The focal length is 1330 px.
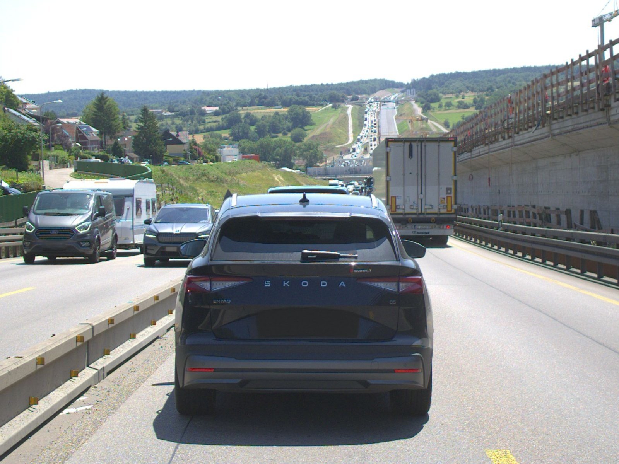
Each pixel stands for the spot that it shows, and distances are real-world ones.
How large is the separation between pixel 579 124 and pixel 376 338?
37.8m

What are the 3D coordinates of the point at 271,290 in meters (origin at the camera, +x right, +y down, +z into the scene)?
(-0.25, 0.37, 8.47)

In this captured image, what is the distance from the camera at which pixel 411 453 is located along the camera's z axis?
826cm

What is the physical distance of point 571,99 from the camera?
45.6m

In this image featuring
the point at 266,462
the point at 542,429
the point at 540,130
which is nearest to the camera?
the point at 266,462

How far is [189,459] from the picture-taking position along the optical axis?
807cm

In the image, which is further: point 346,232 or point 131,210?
point 131,210

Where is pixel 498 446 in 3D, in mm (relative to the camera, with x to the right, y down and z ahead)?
(1231, 1383, 8622)

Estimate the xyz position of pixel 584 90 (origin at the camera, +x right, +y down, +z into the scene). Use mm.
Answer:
(8898, -4561, 42878)

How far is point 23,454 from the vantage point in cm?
815

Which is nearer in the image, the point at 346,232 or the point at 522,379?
the point at 346,232

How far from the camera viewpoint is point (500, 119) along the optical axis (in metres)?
66.8

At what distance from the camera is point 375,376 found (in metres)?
8.39

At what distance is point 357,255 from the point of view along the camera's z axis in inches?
335

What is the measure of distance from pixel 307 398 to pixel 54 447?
1.63m

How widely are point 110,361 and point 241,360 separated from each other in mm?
3517

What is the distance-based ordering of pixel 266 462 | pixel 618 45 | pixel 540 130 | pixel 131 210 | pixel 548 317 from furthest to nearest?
pixel 540 130 → pixel 131 210 → pixel 618 45 → pixel 548 317 → pixel 266 462

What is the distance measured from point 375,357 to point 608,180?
125 ft

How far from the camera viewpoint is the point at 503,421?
9502 millimetres

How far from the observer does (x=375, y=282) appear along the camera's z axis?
332 inches

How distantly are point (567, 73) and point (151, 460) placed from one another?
1548 inches

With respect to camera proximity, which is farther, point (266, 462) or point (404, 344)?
point (404, 344)

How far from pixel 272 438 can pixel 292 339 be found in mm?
728
